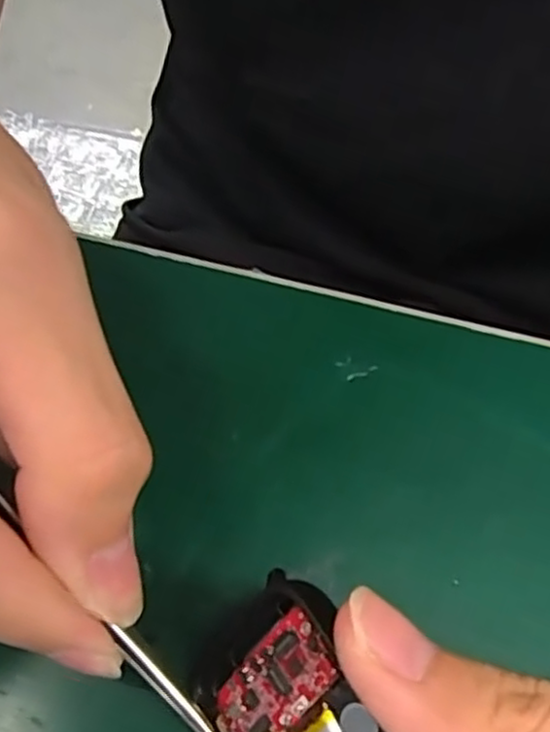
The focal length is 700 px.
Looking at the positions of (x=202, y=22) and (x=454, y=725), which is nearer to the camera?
(x=454, y=725)

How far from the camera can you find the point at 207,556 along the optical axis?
0.487ft

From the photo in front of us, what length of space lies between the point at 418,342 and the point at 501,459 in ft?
0.119

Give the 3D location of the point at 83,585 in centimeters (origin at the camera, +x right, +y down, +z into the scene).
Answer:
(-3.2, 3.7, 11.3)

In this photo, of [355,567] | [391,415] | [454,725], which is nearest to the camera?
[454,725]

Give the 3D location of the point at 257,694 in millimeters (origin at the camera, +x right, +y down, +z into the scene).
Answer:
(-3, 60, 120)

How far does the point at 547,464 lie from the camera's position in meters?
0.162

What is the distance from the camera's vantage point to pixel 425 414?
169 mm

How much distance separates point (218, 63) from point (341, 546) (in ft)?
0.897

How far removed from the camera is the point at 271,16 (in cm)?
32.7

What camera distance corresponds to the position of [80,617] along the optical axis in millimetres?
112

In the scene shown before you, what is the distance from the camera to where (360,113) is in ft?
1.105

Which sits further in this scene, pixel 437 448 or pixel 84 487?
pixel 437 448

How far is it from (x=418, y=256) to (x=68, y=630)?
29.0 centimetres

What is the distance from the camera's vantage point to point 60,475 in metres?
0.108

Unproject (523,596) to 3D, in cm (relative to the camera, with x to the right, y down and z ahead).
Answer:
(5.3, 5.0, 14.4)

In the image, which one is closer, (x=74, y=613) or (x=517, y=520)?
(x=74, y=613)

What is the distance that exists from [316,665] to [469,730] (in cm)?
3.0

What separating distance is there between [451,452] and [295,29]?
232mm

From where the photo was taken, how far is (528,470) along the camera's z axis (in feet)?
0.527

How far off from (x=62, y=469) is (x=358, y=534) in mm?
70

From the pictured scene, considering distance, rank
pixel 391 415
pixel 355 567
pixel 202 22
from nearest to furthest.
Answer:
pixel 355 567
pixel 391 415
pixel 202 22

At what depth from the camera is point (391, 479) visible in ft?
0.520
